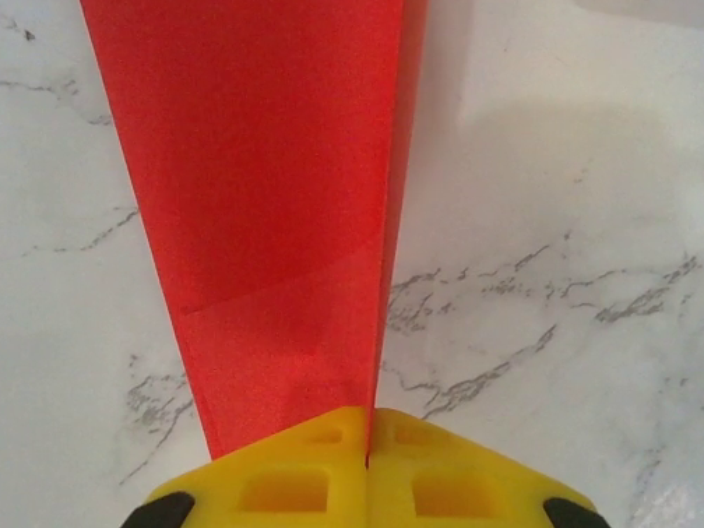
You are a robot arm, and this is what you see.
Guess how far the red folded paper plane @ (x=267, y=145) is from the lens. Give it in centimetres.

11.7 centimetres.

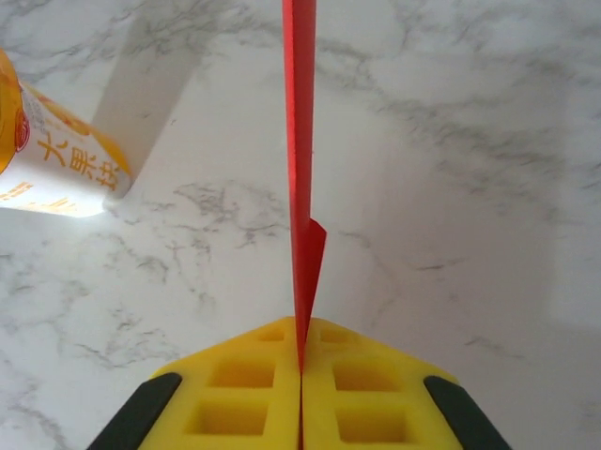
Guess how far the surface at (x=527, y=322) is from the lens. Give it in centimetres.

17.1 centimetres.

